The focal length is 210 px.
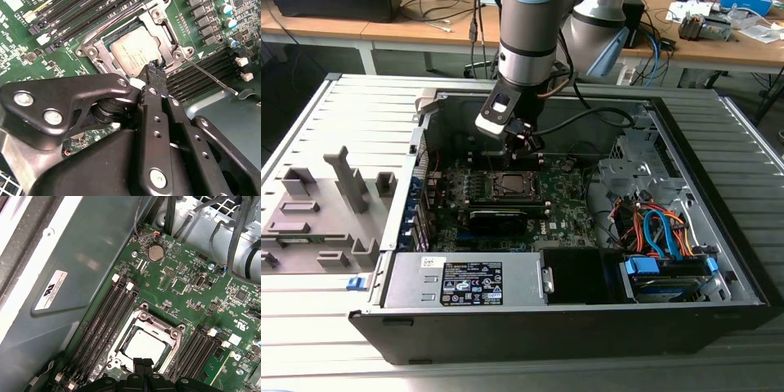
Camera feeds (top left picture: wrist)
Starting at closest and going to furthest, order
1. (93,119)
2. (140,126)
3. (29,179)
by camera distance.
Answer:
1. (29,179)
2. (140,126)
3. (93,119)

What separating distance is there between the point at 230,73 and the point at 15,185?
28.5cm

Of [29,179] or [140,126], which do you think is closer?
[29,179]

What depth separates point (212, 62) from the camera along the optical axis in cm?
21.2

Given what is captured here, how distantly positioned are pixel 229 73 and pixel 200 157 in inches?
6.57

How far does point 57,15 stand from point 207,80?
0.538 ft

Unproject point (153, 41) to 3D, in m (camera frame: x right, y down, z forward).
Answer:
(0.022, -0.053, 0.191)

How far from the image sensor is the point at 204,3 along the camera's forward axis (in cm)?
17.9

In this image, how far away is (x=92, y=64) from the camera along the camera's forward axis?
20.9cm

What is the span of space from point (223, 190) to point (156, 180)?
0.025m

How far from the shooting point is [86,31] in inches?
7.52

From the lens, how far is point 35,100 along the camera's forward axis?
0.246ft

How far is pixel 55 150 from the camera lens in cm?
7.3

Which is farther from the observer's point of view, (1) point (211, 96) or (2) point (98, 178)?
(1) point (211, 96)

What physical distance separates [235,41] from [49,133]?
0.190 meters

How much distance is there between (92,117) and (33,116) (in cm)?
4.7

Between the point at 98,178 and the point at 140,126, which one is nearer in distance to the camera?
the point at 98,178

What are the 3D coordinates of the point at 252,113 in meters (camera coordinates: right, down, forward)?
(0.118, 0.016, 0.194)

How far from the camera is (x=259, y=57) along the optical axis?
0.692 ft

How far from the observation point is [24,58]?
203 millimetres

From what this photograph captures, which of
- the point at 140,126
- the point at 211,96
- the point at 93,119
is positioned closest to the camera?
the point at 140,126

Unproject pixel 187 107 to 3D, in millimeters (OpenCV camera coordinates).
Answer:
(68, 12, 241)

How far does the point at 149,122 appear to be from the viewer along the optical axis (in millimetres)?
91
